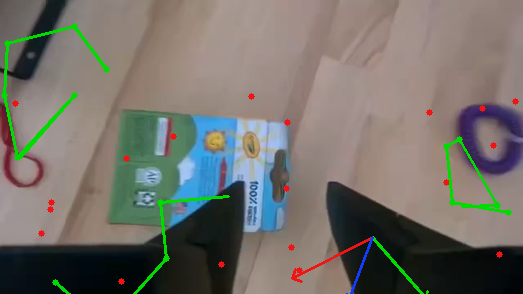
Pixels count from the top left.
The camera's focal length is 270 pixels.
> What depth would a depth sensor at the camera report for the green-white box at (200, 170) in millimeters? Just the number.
163
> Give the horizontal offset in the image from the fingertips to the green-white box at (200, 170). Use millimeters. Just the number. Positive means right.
-49
